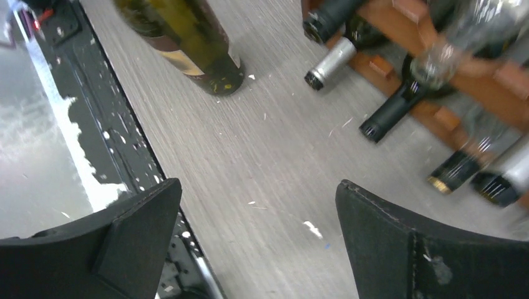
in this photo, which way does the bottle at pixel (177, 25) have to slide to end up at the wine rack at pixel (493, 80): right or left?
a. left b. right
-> b
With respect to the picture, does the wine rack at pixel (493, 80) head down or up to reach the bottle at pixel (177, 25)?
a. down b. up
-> b
